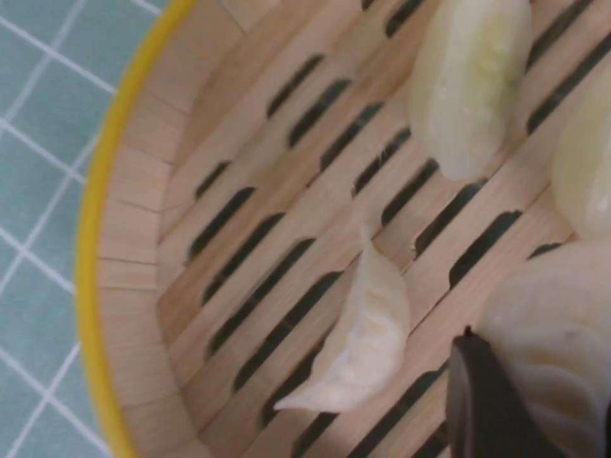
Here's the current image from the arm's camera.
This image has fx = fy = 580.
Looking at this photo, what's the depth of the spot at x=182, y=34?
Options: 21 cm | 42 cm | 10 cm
21 cm
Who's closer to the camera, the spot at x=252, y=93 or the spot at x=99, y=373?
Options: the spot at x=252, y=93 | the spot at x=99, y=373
the spot at x=99, y=373
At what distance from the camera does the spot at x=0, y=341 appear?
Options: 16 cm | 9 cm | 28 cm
28 cm
